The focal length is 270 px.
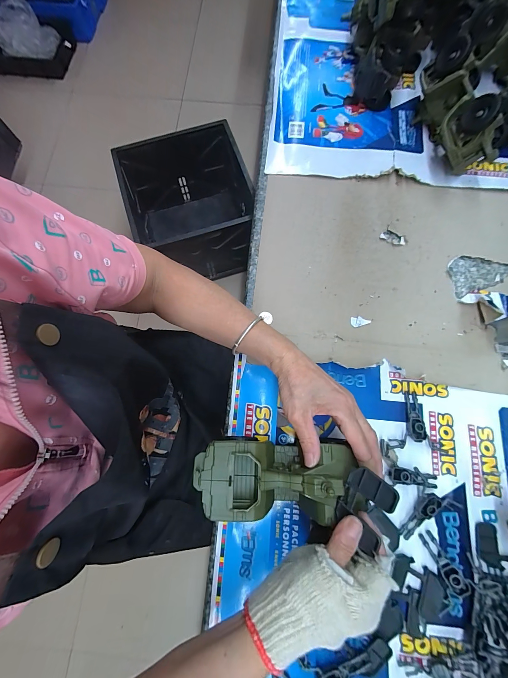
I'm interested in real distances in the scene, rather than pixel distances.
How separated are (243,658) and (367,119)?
73.8 centimetres

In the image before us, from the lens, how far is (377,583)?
0.747ft

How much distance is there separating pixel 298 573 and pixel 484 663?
259 mm

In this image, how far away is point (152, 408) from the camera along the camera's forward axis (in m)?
0.339

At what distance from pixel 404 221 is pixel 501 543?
1.477 feet

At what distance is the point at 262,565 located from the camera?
31.5cm

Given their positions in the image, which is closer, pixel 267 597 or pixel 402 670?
pixel 267 597

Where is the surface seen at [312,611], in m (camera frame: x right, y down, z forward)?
(0.047, 0.223, 0.215)

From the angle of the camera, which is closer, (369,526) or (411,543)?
(369,526)

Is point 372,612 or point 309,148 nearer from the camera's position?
point 372,612

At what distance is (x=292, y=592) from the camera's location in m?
0.225

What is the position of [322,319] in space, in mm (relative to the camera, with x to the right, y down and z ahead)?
(99, -27, 393)

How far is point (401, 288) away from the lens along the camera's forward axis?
1.355ft

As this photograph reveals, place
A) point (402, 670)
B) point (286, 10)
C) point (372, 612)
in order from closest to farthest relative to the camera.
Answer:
1. point (372, 612)
2. point (402, 670)
3. point (286, 10)

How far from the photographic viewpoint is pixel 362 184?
17.93 inches

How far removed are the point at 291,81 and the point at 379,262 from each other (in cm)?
38.3

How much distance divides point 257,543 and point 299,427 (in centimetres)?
16.5

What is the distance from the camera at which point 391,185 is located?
45.7 centimetres

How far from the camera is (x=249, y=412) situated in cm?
35.8

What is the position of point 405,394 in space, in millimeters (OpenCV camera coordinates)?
(205, 76, 370)

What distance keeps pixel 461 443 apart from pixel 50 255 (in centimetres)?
49.4

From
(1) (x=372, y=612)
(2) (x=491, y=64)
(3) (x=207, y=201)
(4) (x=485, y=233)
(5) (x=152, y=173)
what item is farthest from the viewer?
(3) (x=207, y=201)

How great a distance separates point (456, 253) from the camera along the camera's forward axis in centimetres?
42.7
